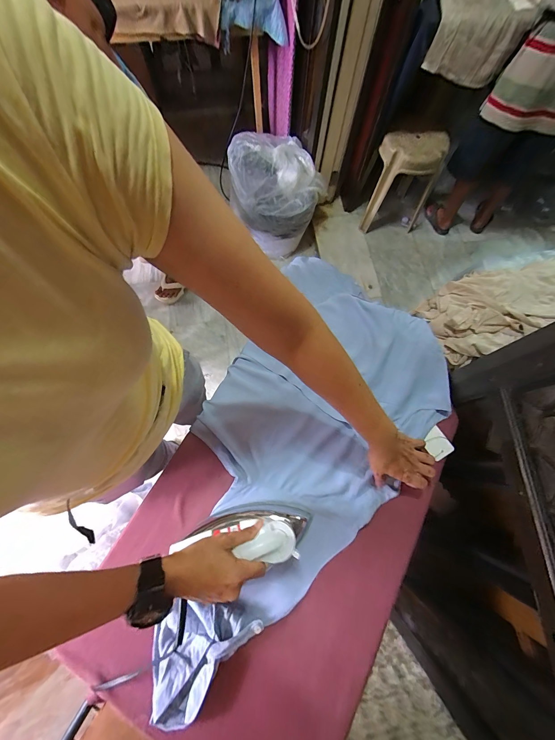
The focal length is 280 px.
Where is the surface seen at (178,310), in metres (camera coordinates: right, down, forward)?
(-0.536, -0.325, 1.511)

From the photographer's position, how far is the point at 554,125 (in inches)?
45.95

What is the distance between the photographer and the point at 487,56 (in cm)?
112.0

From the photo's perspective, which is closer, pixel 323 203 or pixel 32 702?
pixel 32 702

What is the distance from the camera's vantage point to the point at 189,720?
0.401 meters

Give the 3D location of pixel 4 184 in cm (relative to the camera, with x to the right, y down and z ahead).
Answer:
(-15.0, -10.2, 15.2)

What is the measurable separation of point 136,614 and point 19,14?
18.95 inches

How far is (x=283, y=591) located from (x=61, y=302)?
1.708ft

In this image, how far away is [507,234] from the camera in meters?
1.606

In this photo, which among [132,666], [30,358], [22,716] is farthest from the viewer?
[22,716]

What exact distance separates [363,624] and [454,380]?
0.458 metres

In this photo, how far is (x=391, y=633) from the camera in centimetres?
88.8

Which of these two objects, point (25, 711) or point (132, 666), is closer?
point (132, 666)

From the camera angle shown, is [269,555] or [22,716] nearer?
[269,555]

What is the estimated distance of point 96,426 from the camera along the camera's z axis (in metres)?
0.291

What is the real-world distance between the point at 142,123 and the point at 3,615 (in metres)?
0.428

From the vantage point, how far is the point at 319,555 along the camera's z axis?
0.481m

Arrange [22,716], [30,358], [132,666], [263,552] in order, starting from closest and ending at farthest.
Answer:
[30,358], [263,552], [132,666], [22,716]

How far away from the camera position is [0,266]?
0.166 metres

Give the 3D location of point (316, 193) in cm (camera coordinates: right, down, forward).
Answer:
(20.1, -91.8, 144.2)

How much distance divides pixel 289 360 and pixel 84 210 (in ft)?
0.802

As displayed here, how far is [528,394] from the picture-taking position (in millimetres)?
401

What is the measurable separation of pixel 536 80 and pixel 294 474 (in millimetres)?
1621
